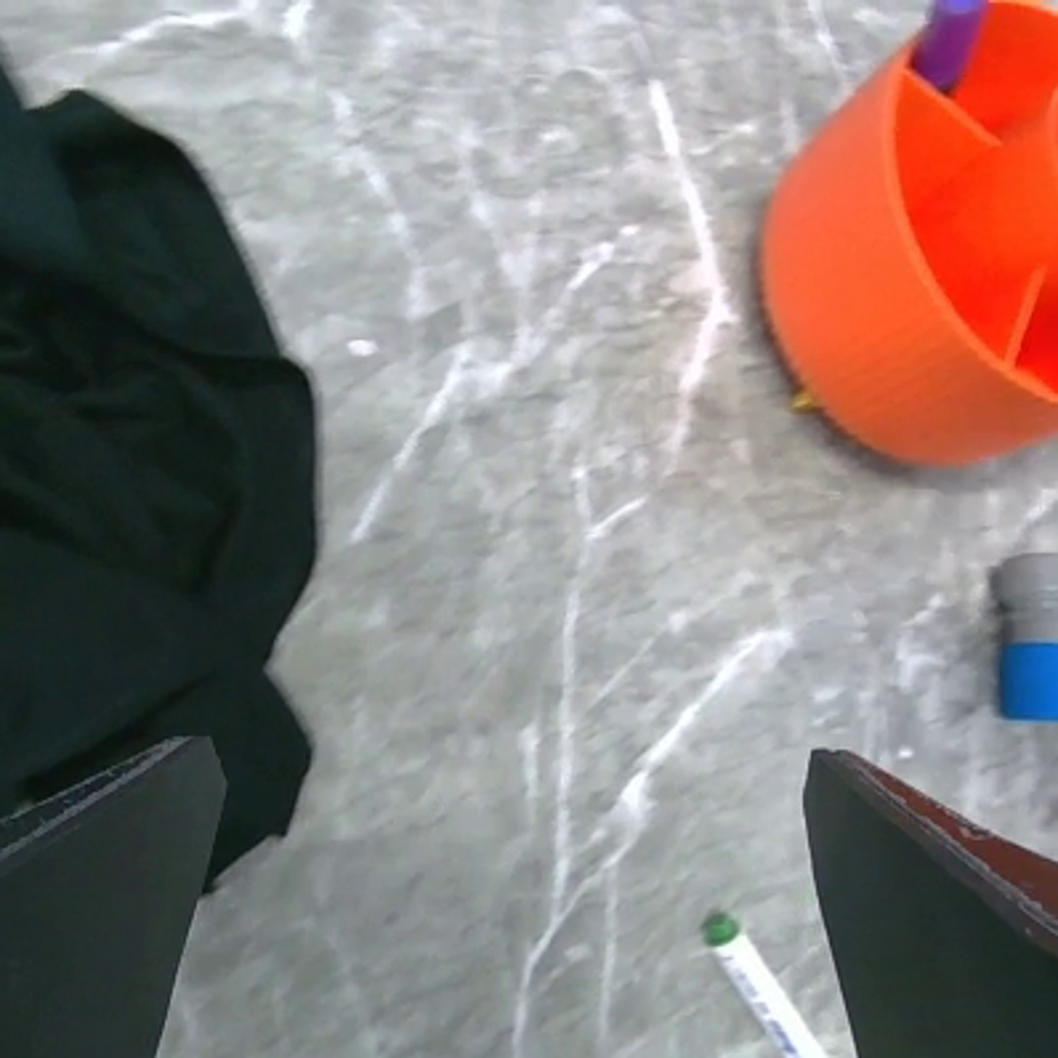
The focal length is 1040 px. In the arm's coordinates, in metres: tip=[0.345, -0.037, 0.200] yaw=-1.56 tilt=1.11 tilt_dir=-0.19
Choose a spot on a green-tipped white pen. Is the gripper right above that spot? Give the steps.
Green-tipped white pen: pixel (721, 931)
Spot straight below the gripper: (300, 808)
Gap right in the picture ≈ 0.147 m
Gap up in the picture ≈ -0.039 m
Picture right, in the arm's axes = (cos(yaw), sin(yaw)) = (cos(-1.56), sin(-1.56)) = (0.011, -1.000)
Picture up, in the arm's axes = (-sin(yaw), cos(yaw)) = (1.000, 0.011)
Move = gap right × picture right + gap up × picture up = 0.147 × (0.011, -1.000) + (-0.039) × (1.000, 0.011) = (-0.037, -0.147) m
Goal = tip + move = (0.345, -0.037) + (-0.037, -0.147) = (0.308, -0.184) m
Length of the move = √((-0.037)² + (-0.147)²) = 0.152 m
Lined up (within 0.02 m)? 0.152 ≥ 0.02, so no
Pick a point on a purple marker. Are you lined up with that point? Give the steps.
Purple marker: pixel (945, 41)
Spot straight below the gripper: (300, 808)
Gap right in the picture ≈ 0.164 m
Gap up in the picture ≈ 0.235 m
Picture right, in the arm's axes = (cos(yaw), sin(yaw)) = (cos(-1.56), sin(-1.56)) = (0.011, -1.000)
Picture up, in the arm's axes = (-sin(yaw), cos(yaw)) = (1.000, 0.011)
Move = gap right × picture right + gap up × picture up = 0.164 × (0.011, -1.000) + 0.235 × (1.000, 0.011) = (0.237, -0.161) m
Goal = tip + move = (0.345, -0.037) + (0.237, -0.161) = (0.582, -0.198) m
Length of the move = √(0.237² + (-0.161)²) = 0.287 m
Lined up (within 0.02 m)? 0.287 ≥ 0.02, so no
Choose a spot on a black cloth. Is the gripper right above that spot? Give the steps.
Black cloth: pixel (11, 418)
Spot straight below the gripper: (300, 808)
Gap right in the picture ≈ -0.087 m
Gap up in the picture ≈ 0.097 m
Picture right, in the arm's axes = (cos(yaw), sin(yaw)) = (cos(-1.56), sin(-1.56)) = (0.011, -1.000)
Picture up, in the arm's axes = (-sin(yaw), cos(yaw)) = (1.000, 0.011)
Move = gap right × picture right + gap up × picture up = -0.087 × (0.011, -1.000) + 0.097 × (1.000, 0.011) = (0.096, 0.088) m
Goal = tip + move = (0.345, -0.037) + (0.096, 0.088) = (0.441, 0.051) m
Length of the move = √(0.096² + 0.088²) = 0.130 m
Lined up (within 0.02 m)? 0.130 ≥ 0.02, so no
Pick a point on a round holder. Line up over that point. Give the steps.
Round holder: pixel (987, 253)
Spot straight below the gripper: (300, 808)
Gap right in the picture ≈ 0.199 m
Gap up in the picture ≈ 0.185 m
Picture right, in the arm's axes = (cos(yaw), sin(yaw)) = (cos(-1.56), sin(-1.56)) = (0.011, -1.000)
Picture up, in the arm's axes = (-sin(yaw), cos(yaw)) = (1.000, 0.011)
Move = gap right × picture right + gap up × picture up = 0.199 × (0.011, -1.000) + 0.185 × (1.000, 0.011) = (0.187, -0.197) m
Goal = tip + move = (0.345, -0.037) + (0.187, -0.197) = (0.532, -0.234) m
Length of the move = √(0.187² + (-0.197)²) = 0.272 m
Lined up before moving (within 0.02 m)? 0.272 ≥ 0.02, so no
